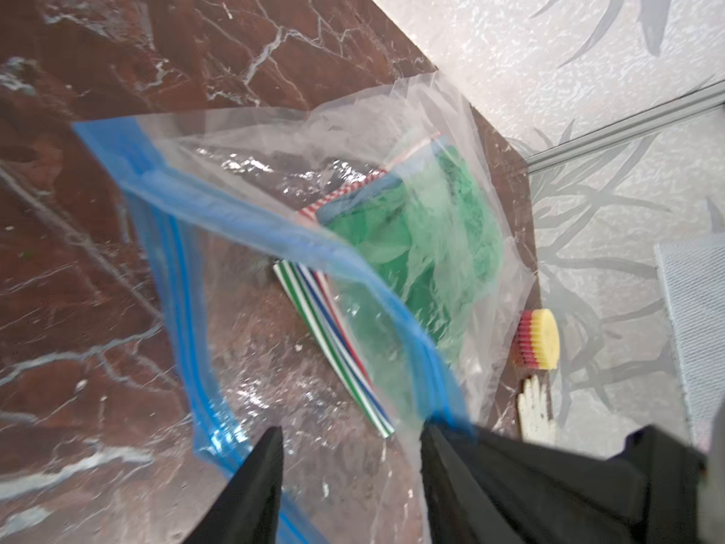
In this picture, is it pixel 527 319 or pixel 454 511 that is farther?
pixel 527 319

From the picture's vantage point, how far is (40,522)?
0.471 feet

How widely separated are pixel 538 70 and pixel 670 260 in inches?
16.18

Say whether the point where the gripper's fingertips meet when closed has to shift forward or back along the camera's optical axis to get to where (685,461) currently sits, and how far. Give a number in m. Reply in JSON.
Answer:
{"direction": "forward", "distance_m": 0.031}

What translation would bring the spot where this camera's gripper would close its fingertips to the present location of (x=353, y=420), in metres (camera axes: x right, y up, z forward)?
(-0.005, -0.080, 0.190)

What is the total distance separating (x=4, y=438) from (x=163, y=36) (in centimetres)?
24.6

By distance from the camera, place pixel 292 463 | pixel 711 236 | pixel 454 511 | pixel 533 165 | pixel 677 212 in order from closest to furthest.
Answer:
pixel 454 511, pixel 292 463, pixel 711 236, pixel 677 212, pixel 533 165

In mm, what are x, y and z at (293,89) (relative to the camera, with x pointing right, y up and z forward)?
(-67, 163, 289)

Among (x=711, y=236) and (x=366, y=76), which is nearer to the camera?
(x=366, y=76)

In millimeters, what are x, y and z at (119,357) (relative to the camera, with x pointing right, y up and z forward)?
(-142, -46, 173)

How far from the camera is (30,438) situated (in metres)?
0.144

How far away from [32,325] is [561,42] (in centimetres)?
70.9

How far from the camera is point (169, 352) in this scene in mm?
191

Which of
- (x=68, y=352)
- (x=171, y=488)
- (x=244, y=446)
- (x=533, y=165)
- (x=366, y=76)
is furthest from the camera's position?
(x=533, y=165)

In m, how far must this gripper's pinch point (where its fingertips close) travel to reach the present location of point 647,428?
0.135

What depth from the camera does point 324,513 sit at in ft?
0.828

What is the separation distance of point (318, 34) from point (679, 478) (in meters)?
0.408

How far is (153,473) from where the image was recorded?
17.7 cm

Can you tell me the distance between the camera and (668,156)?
62.7 cm

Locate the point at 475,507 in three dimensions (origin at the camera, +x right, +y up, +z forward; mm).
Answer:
(23, -46, 65)

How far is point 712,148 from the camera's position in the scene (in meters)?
0.585

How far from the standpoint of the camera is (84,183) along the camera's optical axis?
17.1 centimetres

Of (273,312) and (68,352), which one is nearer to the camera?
(68,352)

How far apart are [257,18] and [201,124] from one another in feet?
0.406

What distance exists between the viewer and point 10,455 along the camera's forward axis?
13.9 centimetres

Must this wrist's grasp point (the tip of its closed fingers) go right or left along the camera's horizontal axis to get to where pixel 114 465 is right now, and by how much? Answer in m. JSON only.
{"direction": "left", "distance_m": 0.135}

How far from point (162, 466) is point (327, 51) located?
0.376 metres
